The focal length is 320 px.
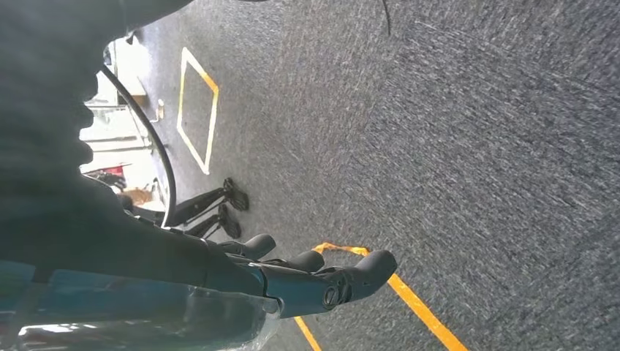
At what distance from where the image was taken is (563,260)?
0.534m

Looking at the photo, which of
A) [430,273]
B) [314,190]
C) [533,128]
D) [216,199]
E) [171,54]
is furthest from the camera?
[171,54]

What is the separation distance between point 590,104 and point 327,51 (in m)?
0.647

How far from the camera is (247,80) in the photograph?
1382 millimetres

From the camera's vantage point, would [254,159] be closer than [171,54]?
Yes

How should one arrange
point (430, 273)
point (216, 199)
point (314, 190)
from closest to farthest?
point (430, 273), point (314, 190), point (216, 199)

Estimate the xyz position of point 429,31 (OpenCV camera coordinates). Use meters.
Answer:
(0.256, -0.314, 0.665)

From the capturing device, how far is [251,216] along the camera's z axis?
5.099 feet

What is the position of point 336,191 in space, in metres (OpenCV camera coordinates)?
(0.087, 0.037, 0.997)

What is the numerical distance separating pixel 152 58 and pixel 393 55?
107.24 inches

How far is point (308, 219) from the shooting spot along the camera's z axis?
1152mm

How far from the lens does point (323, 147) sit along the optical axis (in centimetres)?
101.9

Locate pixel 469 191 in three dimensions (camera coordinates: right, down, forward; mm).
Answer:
(331, 24, 649)

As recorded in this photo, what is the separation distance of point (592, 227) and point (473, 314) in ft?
0.985

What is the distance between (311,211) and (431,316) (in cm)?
51.7

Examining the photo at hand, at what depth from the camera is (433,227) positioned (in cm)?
73.1

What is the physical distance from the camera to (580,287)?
20.48 inches

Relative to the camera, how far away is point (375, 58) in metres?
0.792

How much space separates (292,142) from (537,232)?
797 millimetres

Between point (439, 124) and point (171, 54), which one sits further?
point (171, 54)

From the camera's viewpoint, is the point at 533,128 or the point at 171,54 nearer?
the point at 533,128

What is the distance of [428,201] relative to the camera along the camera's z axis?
73.2 cm

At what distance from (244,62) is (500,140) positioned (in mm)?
1107
